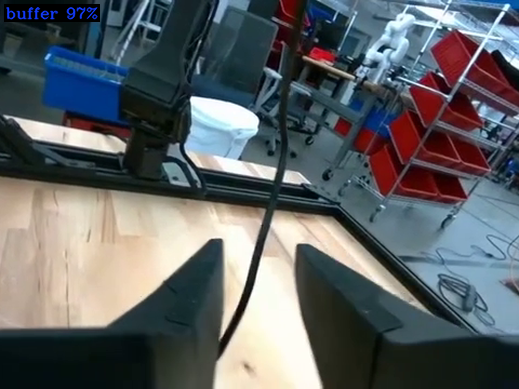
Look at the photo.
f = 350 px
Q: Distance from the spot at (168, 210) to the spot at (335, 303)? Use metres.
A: Between the spot at (335, 303) and the spot at (168, 210), the distance is 0.4 metres.
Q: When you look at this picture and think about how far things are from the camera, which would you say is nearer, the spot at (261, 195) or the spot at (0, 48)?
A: In the depth comparison of the spot at (261, 195) and the spot at (0, 48), the closer one is the spot at (261, 195).
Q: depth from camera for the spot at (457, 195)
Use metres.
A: From where the picture was taken, the spot at (457, 195) is about 3.5 metres away.
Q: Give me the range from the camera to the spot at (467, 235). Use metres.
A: The spot at (467, 235) sits 3.7 metres from the camera.
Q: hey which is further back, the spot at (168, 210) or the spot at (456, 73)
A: Between the spot at (456, 73) and the spot at (168, 210), the one that lies farther from the camera is the spot at (456, 73).
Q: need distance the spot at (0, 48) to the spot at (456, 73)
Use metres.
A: Measured point to point, the spot at (0, 48) and the spot at (456, 73) are 3.0 metres apart.
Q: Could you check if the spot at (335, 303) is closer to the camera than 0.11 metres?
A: yep
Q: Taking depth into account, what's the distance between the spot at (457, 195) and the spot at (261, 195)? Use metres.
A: A straight line from the spot at (457, 195) to the spot at (261, 195) would be 3.4 metres long.
